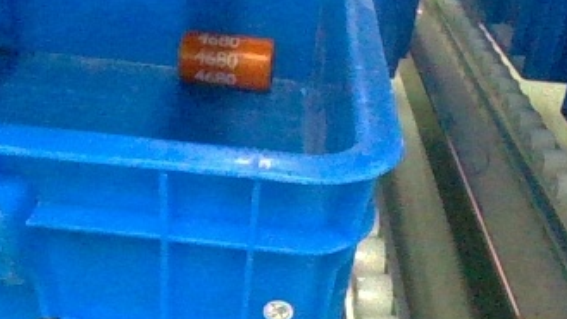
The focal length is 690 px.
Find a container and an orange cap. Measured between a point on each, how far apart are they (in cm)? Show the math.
Container: pixel (66, 143), depth ≈ 19.1 cm
Orange cap: pixel (224, 59), depth ≈ 57.4 cm
Gap in the image plane ≈ 9.8 cm
Depth gap = 57.4 - 19.1 = 38.3 cm
Straight-line distance = √(gap in the image plane² + depth gap²) = √(9.8² + 38.3²) = 39.5 cm
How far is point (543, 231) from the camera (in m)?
0.452
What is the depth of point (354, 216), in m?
0.208
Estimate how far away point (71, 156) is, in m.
0.187
